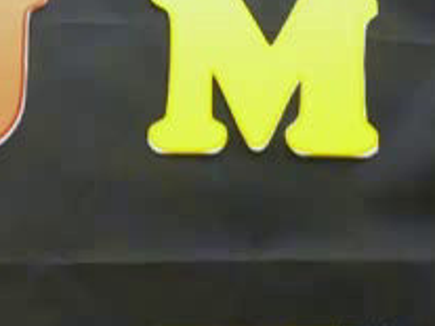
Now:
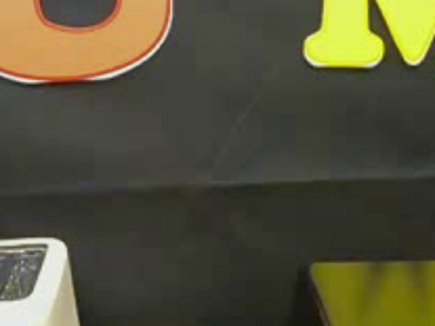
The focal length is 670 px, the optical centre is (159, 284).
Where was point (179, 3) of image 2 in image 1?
[32, 92]
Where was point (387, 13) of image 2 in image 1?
[231, 100]
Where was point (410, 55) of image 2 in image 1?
[254, 141]
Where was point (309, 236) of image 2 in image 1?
[145, 313]
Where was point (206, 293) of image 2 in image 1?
out of view
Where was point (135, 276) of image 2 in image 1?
out of view
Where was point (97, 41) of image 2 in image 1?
out of view
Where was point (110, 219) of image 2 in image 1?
out of view
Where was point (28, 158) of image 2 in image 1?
out of view
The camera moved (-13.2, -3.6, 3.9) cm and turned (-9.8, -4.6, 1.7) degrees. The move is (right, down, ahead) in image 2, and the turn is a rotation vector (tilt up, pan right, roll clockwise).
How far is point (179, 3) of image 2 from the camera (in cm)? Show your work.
In image 1: (32, 92)
Lens distortion: too large to triangulate
Depth ~ 71.7 cm
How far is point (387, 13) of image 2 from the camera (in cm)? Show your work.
In image 1: (231, 100)
Lens distortion: too large to triangulate
Depth ~ 72.9 cm
